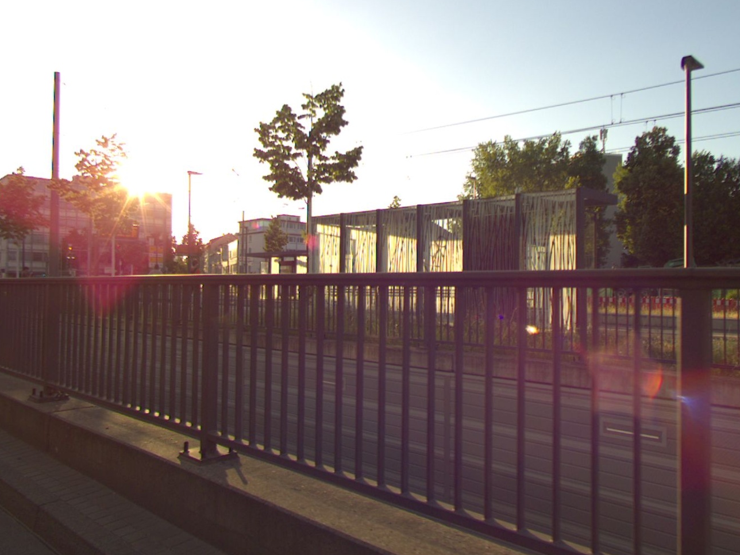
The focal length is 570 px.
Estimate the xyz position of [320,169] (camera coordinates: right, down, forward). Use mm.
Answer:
(-1104, -2382, 12974)

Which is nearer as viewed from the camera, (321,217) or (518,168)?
(321,217)

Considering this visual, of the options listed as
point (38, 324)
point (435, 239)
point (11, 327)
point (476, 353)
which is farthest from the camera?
point (435, 239)

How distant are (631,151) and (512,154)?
55.8 ft

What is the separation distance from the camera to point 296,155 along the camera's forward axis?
12815 millimetres

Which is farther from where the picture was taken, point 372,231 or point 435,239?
point 372,231

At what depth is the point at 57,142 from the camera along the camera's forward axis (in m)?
24.0

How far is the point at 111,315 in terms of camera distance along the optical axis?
4022 mm

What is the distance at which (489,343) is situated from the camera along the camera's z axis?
8512mm

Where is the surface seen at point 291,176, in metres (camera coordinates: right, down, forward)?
(-1.78, -2.23, 12.93)

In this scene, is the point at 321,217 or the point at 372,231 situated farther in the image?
the point at 321,217

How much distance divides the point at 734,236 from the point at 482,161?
31.2m

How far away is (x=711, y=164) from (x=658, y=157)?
23.9ft

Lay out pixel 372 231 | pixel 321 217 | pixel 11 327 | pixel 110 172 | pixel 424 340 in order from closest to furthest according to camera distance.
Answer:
pixel 11 327, pixel 424 340, pixel 372 231, pixel 321 217, pixel 110 172

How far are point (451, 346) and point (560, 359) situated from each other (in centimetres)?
194

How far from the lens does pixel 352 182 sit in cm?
1405

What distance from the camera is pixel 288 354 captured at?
10.7 metres

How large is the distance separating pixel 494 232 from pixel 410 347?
359 centimetres

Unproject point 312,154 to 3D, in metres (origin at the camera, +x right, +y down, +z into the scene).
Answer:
(-1.27, -2.63, 12.56)

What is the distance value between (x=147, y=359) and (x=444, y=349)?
8.42m

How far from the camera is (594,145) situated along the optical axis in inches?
2588

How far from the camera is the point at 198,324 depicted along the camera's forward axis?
43.4 feet

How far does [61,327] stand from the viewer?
4.63 m
